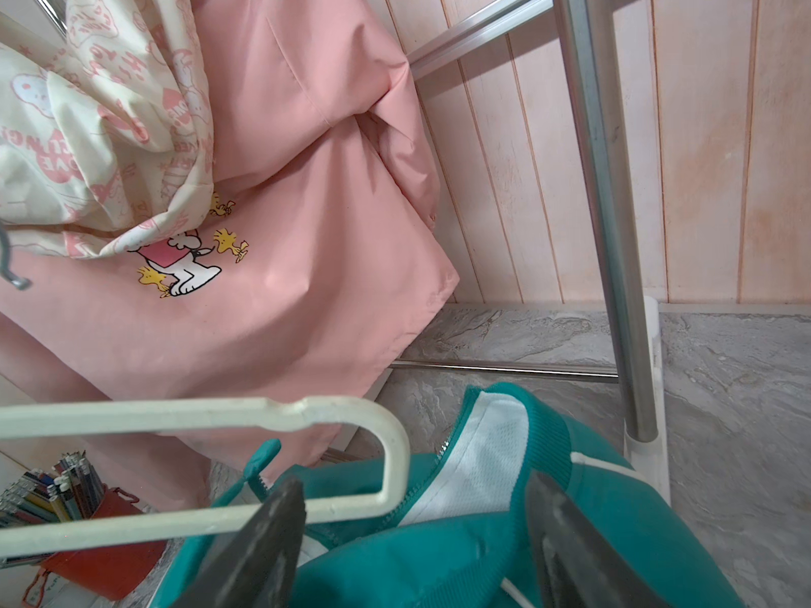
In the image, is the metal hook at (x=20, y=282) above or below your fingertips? above
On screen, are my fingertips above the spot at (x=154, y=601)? yes
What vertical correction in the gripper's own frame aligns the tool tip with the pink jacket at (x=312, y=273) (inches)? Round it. down: 2 in
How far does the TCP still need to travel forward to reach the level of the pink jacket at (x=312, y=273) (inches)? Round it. 10 in
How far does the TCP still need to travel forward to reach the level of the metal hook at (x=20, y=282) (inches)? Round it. 7 in
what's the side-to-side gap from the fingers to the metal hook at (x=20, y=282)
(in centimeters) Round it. left: 31 cm
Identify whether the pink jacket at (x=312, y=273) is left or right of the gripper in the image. left
